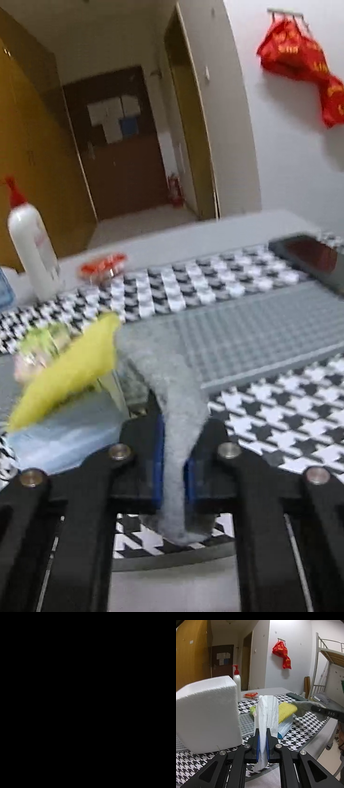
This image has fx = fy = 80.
I need to know if the blue face mask at (x=283, y=728) is closer than 0.43 meters to the camera.
1: Yes
2: No
Answer: 1
Given the white pump bottle at (x=237, y=677) and the yellow cloth at (x=286, y=711), return the one closer to the camera.
1: the yellow cloth
2: the white pump bottle
Answer: 1
What is the true 3D distance from the blue face mask at (x=283, y=728) to the big white tissue pack at (x=202, y=715)?
1: 0.1 meters
2: 0.2 meters
3: 0.4 meters
4: 0.8 meters
Answer: 2
